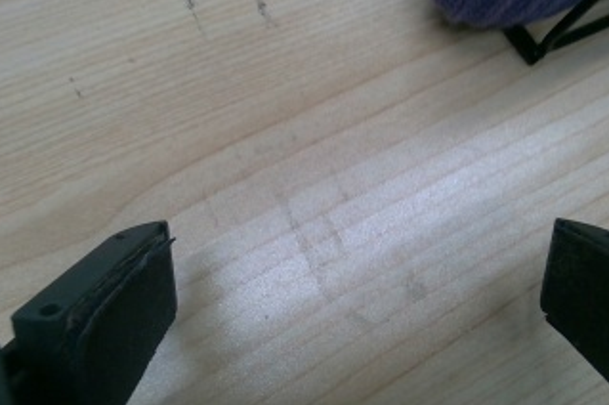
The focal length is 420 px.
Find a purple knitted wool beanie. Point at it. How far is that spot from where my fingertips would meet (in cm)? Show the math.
Where the fingertips would meet: at (348, 241), depth ≈ 11.4 cm
Purple knitted wool beanie: at (483, 6), depth ≈ 11.6 cm
Ahead = object depth − fingertip depth = 11.6 − 11.4 = 0.2 cm
Right of the fingertips ≈ 3.9 cm
Down from the fingertips ≈ -6.6 cm
Straight-line distance = √(ahead² + right² + down²) = √(0.2² + 3.9² + (-6.6)²) = 7.7 cm
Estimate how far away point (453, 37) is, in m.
0.132
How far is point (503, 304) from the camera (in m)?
0.107
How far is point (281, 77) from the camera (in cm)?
12.9
